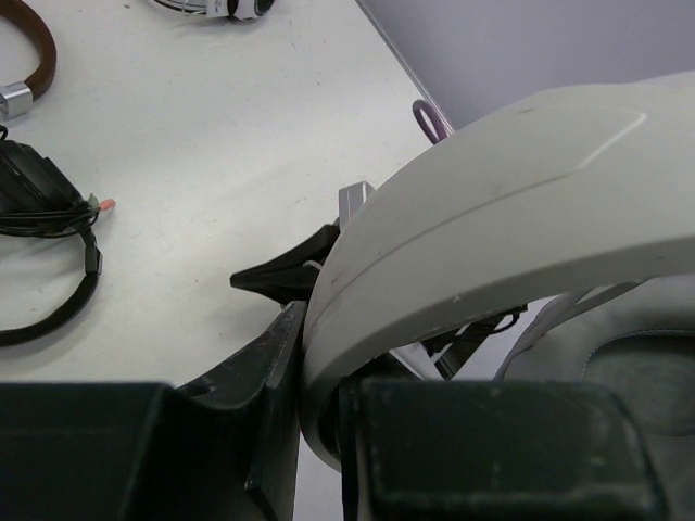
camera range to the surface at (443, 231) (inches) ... 3
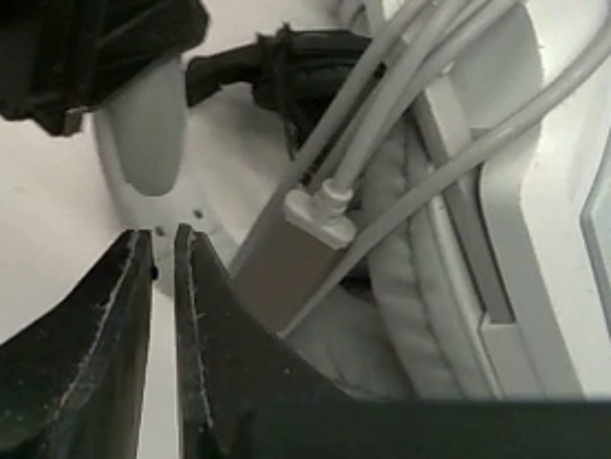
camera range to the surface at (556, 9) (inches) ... 7
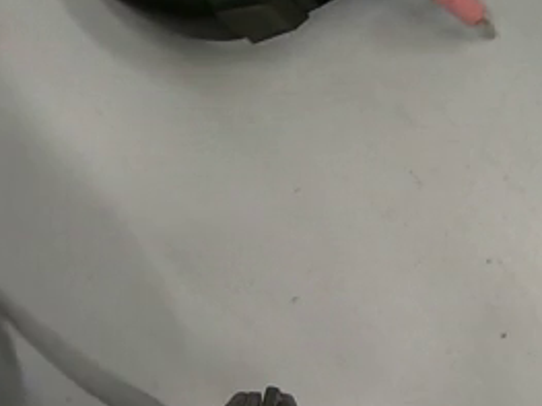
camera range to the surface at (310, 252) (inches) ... 12
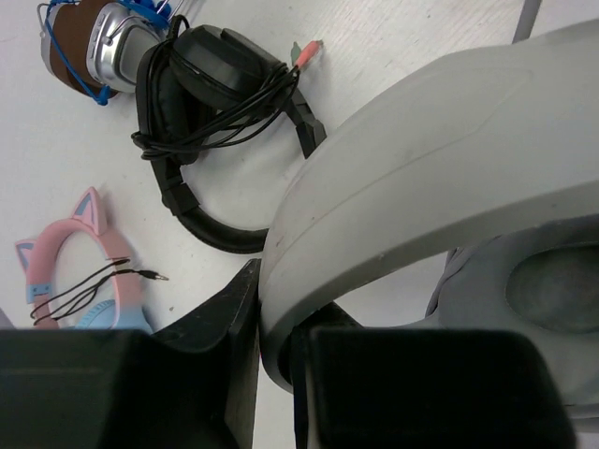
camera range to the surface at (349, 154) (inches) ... 3
